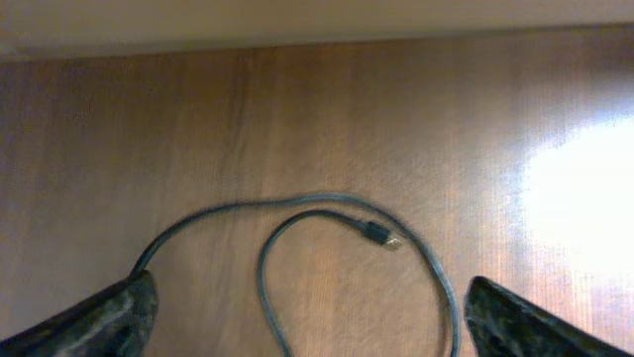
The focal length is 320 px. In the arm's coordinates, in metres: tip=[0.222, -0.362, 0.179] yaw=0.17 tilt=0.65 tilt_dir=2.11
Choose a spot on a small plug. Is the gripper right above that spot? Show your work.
Small plug: at (374, 232)
Where the gripper would land: (373, 255)
Error right in the image ≈ 0.002 m
Error up in the image ≈ 0.019 m
Image right, in the arm's axes = (cos(yaw), sin(yaw)) = (cos(0.17), sin(0.17)) = (0.986, 0.169)
Image up, in the arm's axes = (-sin(yaw), cos(yaw)) = (-0.169, 0.986)
Move = error right · image right + error up · image up = 0.002 · (0.986, 0.169) + 0.019 · (-0.169, 0.986) = (-0.001, 0.019) m
Goal = tip + move = (0.222, -0.362) + (-0.001, 0.019) = (0.221, -0.343) m
Length of the move = √((-0.001)² + 0.019²) = 0.019 m
Lined up (within 0.02 m)? 0.019 < 0.02, so yes
